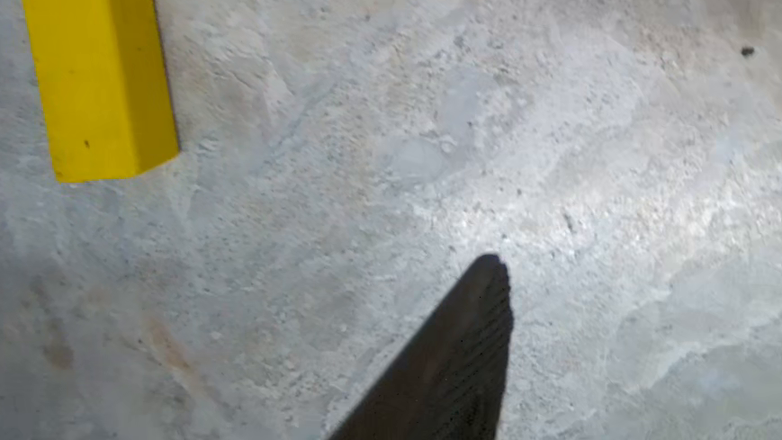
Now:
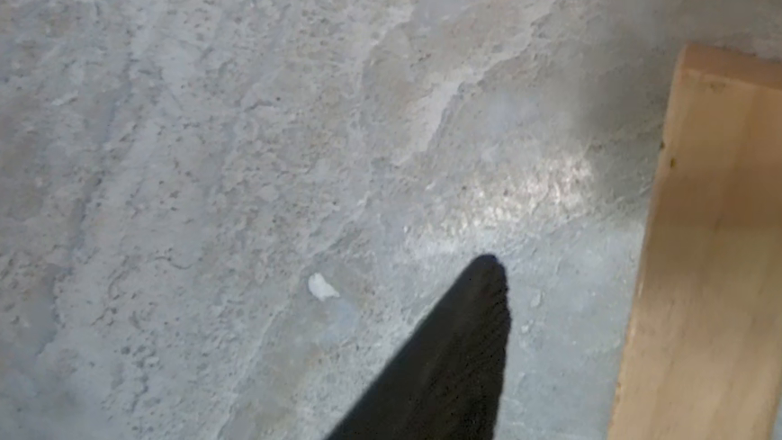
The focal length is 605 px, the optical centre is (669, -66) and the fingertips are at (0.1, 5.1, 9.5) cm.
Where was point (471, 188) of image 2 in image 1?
[679, 422]
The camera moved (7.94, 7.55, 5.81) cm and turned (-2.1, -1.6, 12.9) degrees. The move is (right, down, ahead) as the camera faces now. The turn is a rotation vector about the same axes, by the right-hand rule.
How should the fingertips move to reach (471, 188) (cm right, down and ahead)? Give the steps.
In image 1: (679, 422)
Lens distortion: small
With the camera's turn undone = (679, 422) rotated by (2.1, 1.6, -12.9) degrees = (799, 372)
Parallax in x = 799 − 471 = 328 px
Pixels from centre = 799 − 669 = 130 px
Depth = (focal length × move right − pixels from centre × move ahead) ÷ parallax = (605 × 7.94 − 130 × 5.81) ÷ 328 = (4803.7 − 755.3) ÷ 328 = 4048.4 ÷ 328 = 12.3 cm
Right of the camera ≈ -4.0 cm
Down from the camera ≈ 4.8 cm
From the fingertips = (right, down, depth) − fingertips = (-4.0, 4.8, 12.3) − (0.1, 5.1, 9.5) = (-4.1, -0.3, 2.8) cm
Between the fingers? no
